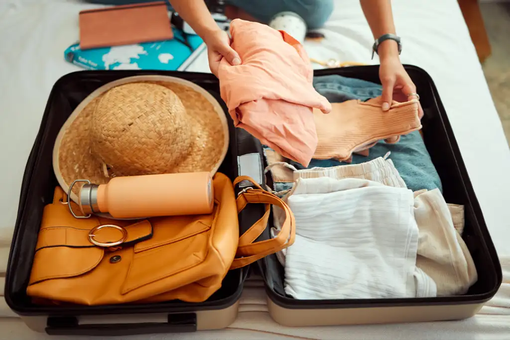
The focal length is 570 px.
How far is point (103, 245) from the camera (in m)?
1.022
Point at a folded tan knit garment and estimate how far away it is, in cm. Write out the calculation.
Pixel: (362, 126)
Edge pixels: (318, 137), (417, 112)
Apparent span = √((417 − 318)² + (137 − 112)²) = 102 px
Real span ≈ 21.9 cm
Depth = focal length × real span / apparent span = 570 × 21.9 / 102 = 122.4 cm
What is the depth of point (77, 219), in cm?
107.1
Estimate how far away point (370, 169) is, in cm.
117.0
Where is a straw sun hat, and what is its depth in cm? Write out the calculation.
Pixel: (140, 132)
Edge pixels: (55, 147), (224, 117)
Apparent span = √((224 − 55)² + (147 − 117)²) = 172 px
Real span ≈ 33.7 cm
Depth = focal length × real span / apparent span = 570 × 33.7 / 172 = 111.7 cm
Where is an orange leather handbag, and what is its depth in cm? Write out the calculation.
Pixel: (149, 250)
Edge pixels: (33, 271), (294, 228)
Apparent span = √((294 − 33)² + (271 − 228)²) = 265 px
Real span ≈ 46.8 cm
Depth = focal length × real span / apparent span = 570 × 46.8 / 265 = 100.7 cm
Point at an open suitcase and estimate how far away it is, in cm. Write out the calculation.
Pixel: (269, 266)
Edge pixels: (16, 233), (487, 233)
Apparent span = 487 − 16 = 471 px
Real span ≈ 86.7 cm
Depth = focal length × real span / apparent span = 570 × 86.7 / 471 = 104.9 cm
